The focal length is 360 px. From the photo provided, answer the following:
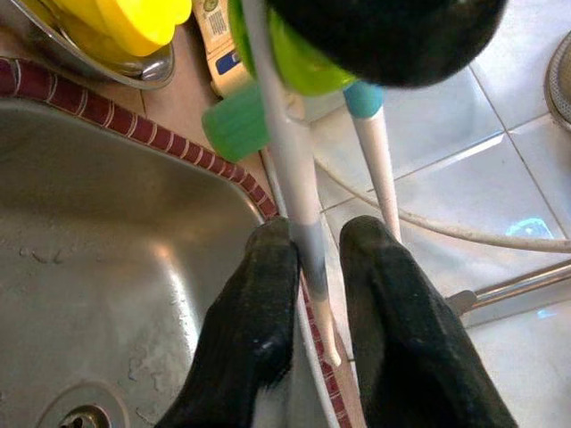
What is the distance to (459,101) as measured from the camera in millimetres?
441

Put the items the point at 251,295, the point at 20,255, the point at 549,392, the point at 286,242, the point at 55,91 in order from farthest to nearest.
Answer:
the point at 549,392
the point at 20,255
the point at 55,91
the point at 286,242
the point at 251,295

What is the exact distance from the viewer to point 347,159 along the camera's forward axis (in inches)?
18.82

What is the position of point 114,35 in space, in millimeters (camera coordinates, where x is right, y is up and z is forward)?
(-95, 99, 201)

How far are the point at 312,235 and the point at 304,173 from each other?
0.69 inches

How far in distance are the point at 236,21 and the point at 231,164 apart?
307 millimetres

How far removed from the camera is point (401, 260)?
2.83 inches

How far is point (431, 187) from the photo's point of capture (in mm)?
437

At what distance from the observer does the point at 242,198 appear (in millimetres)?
396

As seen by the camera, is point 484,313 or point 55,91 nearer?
point 55,91

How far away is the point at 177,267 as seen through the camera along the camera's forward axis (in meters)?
0.428

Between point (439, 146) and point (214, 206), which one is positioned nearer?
point (214, 206)

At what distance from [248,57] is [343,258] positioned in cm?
5.2

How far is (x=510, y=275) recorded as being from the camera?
0.389 m

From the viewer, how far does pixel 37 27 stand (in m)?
0.171

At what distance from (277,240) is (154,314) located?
37.0cm

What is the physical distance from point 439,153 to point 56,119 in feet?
1.312

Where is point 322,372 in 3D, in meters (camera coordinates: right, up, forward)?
(0.041, -0.167, 0.369)

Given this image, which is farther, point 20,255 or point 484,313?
point 484,313

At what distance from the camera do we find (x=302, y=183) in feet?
0.258

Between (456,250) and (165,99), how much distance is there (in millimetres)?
352

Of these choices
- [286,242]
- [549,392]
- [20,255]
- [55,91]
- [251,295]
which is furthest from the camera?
[549,392]

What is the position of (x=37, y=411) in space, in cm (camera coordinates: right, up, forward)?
(-18.8, -15.4, 27.5)
